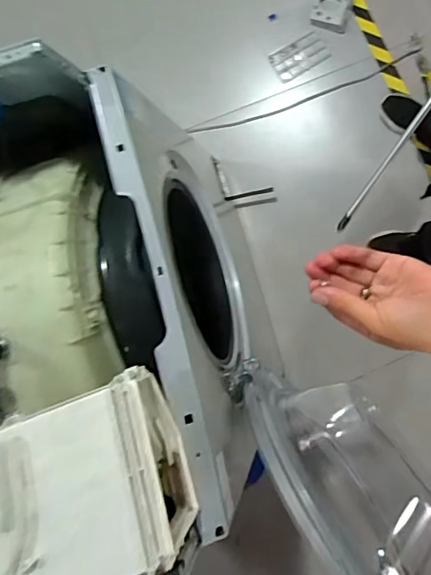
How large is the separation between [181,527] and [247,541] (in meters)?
0.798

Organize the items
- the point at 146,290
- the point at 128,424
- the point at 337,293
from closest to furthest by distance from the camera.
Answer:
the point at 337,293
the point at 128,424
the point at 146,290

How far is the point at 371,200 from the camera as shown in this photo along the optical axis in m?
1.251

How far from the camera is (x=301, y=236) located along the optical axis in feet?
4.351

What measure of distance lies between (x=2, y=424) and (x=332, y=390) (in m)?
0.518

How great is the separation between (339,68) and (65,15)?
0.884 metres

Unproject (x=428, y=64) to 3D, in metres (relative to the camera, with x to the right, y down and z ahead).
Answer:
(0.601, -0.617, 1.102)

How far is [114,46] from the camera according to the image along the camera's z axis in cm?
141.7

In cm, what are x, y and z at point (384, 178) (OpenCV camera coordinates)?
(48.3, -30.5, 123.0)

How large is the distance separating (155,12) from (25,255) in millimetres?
1108

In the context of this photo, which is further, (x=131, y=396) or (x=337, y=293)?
(x=131, y=396)

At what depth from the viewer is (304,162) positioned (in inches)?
48.95

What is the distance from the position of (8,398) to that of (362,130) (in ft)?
3.272

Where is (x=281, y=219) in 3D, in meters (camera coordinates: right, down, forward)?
(0.187, -0.197, 1.297)

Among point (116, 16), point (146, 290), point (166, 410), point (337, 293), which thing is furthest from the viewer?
point (116, 16)

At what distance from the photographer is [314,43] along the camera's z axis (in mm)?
1175

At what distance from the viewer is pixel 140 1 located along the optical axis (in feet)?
4.472

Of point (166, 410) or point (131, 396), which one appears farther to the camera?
point (166, 410)

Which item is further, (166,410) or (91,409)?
(166,410)

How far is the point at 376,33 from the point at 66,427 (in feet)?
3.885

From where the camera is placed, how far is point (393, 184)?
4.005 feet

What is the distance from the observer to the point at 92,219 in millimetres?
715

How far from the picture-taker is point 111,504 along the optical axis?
1.819 feet
